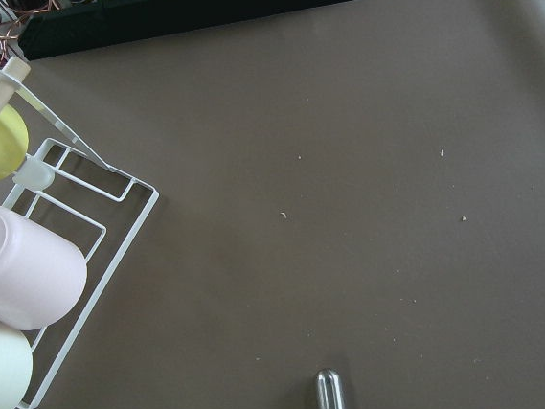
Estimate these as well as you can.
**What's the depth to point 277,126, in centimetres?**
The depth is 47.0 cm.

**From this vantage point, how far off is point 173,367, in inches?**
Close to 15.8 in.

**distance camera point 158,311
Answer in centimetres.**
Point 158,311 sits about 41.6 cm away.

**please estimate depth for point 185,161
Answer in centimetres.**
Roughly 46.0 cm.

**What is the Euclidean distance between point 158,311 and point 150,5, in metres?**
Looks like 0.313 m.

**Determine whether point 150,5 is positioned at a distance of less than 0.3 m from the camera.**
No

